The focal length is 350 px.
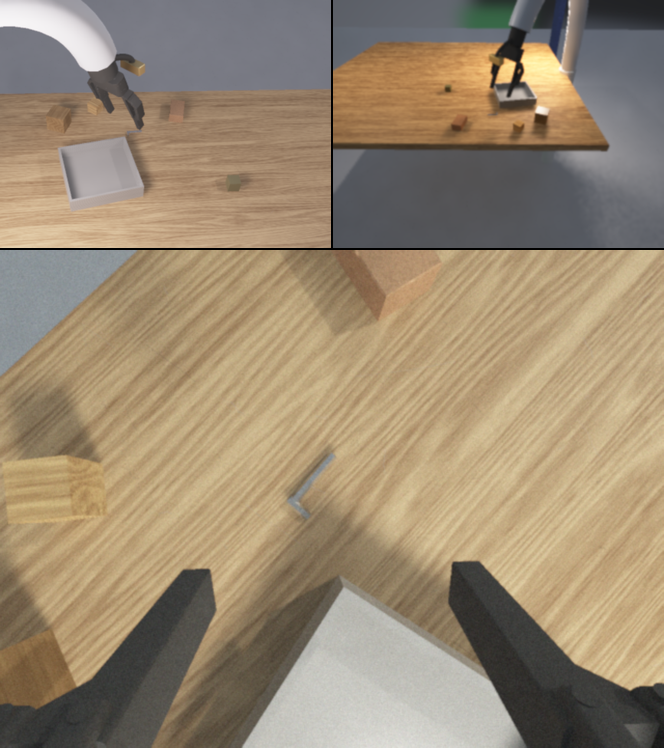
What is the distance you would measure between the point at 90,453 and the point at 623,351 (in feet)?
1.045

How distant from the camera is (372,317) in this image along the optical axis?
20.7 centimetres

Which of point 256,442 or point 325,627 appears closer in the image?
point 325,627

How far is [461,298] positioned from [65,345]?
22.9cm

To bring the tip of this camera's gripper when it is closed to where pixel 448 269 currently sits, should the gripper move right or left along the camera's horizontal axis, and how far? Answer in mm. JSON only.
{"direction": "right", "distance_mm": 69}

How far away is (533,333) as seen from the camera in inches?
8.35

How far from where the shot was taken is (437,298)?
21.0 centimetres

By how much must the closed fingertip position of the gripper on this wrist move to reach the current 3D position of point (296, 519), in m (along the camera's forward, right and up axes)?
(0.080, -0.020, 0.018)

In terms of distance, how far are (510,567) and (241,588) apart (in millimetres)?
155

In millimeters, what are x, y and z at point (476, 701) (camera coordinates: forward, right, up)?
(198, 81, -114)

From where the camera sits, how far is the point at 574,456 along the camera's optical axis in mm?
210

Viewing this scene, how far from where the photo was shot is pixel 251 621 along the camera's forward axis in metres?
0.196

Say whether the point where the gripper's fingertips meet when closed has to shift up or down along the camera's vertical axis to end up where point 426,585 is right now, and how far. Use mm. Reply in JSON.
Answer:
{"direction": "down", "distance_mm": 20}

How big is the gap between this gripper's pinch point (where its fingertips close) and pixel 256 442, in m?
0.111

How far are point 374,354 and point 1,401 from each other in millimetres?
209

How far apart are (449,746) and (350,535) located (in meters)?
0.129

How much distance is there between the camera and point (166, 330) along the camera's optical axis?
0.201 meters

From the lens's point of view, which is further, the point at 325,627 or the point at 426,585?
the point at 426,585

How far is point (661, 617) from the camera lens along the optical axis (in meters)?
0.209

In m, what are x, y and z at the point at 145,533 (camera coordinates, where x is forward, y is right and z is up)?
(0.195, -0.104, -0.019)

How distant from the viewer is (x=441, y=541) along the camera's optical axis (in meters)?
0.204

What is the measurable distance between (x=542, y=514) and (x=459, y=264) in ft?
0.516

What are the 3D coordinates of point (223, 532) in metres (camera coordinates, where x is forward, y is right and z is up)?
(0.198, -0.061, -0.018)

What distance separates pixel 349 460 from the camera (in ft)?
0.666
